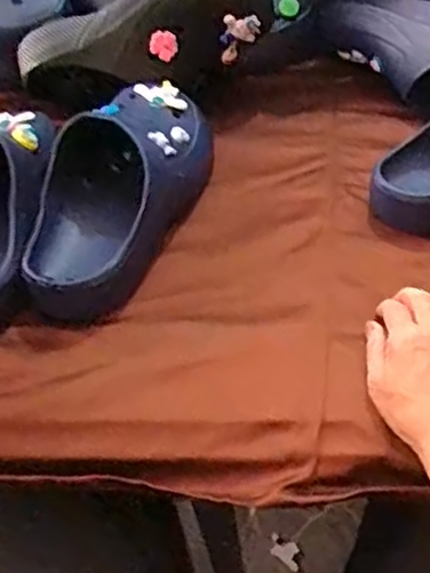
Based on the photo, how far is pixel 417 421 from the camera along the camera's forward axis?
447 mm

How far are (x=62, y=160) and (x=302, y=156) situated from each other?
23.2 centimetres

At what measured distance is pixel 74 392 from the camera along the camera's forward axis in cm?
52.4

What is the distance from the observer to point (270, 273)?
590 millimetres

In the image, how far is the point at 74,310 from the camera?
575 millimetres

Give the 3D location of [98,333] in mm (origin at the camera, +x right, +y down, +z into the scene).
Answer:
(-91, 37, 571)

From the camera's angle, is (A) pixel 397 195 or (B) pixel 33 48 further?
(B) pixel 33 48

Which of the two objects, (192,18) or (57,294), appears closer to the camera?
(57,294)

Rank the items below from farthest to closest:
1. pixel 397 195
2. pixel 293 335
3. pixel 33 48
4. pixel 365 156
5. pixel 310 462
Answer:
pixel 33 48
pixel 365 156
pixel 397 195
pixel 293 335
pixel 310 462

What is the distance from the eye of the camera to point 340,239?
1.997 ft

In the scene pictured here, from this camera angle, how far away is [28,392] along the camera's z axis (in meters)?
0.524

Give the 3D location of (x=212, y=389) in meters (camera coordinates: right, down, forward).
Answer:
(-0.002, 0.074, 0.513)

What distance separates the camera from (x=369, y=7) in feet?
2.646

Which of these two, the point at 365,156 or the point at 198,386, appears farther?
the point at 365,156

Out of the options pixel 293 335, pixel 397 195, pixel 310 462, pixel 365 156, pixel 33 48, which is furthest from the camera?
pixel 33 48

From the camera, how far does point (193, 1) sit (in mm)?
753

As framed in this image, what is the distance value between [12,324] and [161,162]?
0.189 m

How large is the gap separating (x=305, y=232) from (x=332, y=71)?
0.311 m

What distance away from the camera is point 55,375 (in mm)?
539

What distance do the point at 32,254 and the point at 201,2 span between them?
1.094ft

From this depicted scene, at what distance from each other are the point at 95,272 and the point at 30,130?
0.209m

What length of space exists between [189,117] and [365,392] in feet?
1.178

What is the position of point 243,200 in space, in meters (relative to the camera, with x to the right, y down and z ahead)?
(0.027, -0.080, 0.675)
